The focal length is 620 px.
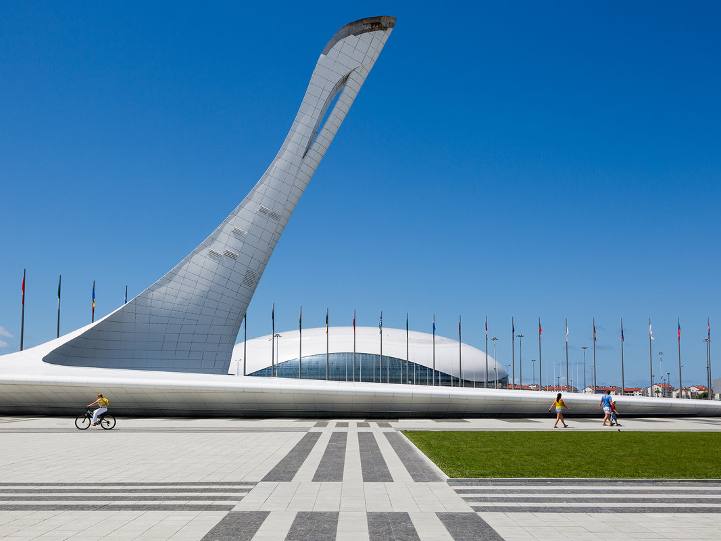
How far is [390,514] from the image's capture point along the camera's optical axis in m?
7.53

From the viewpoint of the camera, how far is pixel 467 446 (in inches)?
556

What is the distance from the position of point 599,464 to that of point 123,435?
12739mm

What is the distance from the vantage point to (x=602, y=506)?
26.3ft

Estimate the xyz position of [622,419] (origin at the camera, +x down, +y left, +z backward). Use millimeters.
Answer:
(6128, -10777, -25672)

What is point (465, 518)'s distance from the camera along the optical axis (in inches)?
289

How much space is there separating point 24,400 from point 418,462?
1916 cm

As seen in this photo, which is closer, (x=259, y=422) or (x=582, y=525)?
(x=582, y=525)

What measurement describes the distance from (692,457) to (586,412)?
15.0 meters

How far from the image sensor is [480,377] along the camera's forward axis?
246 ft

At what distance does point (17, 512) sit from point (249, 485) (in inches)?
122

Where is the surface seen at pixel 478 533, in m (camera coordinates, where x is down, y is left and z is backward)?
(2.81, -1.26, -6.66)

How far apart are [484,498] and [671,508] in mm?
2322

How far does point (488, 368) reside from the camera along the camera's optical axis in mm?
77804

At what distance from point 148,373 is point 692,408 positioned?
918 inches

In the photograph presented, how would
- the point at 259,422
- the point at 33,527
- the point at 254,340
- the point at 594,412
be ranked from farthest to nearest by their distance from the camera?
1. the point at 254,340
2. the point at 594,412
3. the point at 259,422
4. the point at 33,527

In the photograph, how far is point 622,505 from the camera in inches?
318

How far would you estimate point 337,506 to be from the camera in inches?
313

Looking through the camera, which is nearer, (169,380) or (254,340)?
(169,380)

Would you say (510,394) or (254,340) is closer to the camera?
(510,394)

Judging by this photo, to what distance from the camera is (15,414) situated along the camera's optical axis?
25.4m

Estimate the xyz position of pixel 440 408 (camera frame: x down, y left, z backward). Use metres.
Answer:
(5.69, -3.28, -25.65)

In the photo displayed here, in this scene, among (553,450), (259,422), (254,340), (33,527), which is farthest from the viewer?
(254,340)
